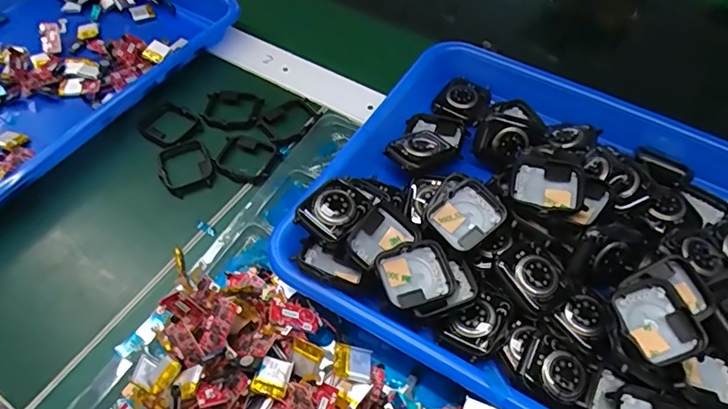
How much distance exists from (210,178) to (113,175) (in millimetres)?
83

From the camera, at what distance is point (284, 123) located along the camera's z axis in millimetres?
409

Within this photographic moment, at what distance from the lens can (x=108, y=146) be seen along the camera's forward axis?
0.415 metres

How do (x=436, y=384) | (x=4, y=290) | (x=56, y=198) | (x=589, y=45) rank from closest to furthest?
1. (x=436, y=384)
2. (x=4, y=290)
3. (x=56, y=198)
4. (x=589, y=45)

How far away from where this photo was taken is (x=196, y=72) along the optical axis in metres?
0.453

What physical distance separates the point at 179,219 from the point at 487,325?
0.225m

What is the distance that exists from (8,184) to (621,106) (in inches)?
17.70

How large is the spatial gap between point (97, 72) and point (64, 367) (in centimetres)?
25.4

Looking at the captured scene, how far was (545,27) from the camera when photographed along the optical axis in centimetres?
112.5

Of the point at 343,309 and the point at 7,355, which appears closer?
the point at 343,309

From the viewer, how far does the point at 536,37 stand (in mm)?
1131

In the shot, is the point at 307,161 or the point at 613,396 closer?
the point at 613,396

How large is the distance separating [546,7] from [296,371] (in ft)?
3.581

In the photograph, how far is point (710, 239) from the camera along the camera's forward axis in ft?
1.005

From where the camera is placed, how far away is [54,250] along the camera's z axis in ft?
1.171

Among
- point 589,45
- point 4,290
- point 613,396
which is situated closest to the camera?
point 613,396

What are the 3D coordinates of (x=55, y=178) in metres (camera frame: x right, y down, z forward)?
(-0.238, -0.020, 0.394)

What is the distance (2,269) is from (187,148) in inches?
6.00

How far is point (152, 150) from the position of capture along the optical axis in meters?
0.390

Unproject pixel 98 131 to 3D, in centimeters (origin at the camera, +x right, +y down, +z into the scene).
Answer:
(-21.1, -5.8, 40.6)

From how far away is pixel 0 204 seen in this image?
36.9 centimetres

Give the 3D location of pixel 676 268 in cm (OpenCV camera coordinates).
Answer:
(17.1, 3.5, 27.9)

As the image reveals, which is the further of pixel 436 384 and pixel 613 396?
pixel 436 384
